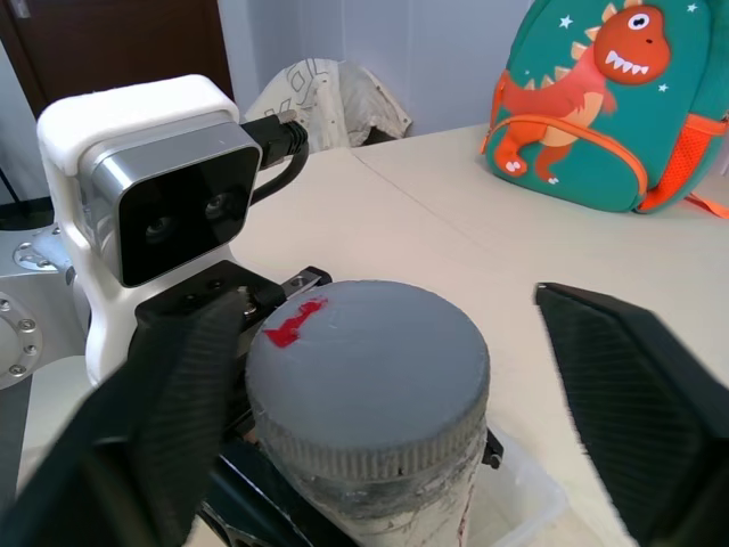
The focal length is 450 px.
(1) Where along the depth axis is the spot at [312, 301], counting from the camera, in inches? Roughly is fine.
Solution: 4 in.
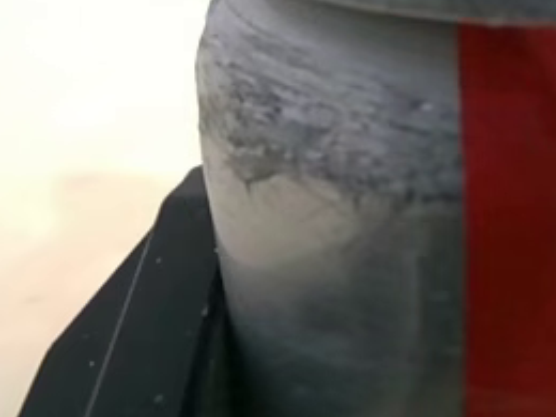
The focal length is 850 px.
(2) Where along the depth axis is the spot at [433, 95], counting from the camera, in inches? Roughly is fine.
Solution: 2 in.
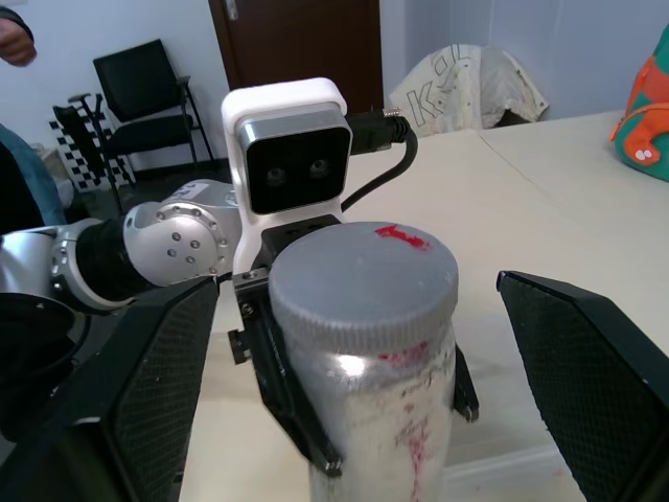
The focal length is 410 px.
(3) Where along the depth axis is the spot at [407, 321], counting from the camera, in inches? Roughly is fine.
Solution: 4 in.
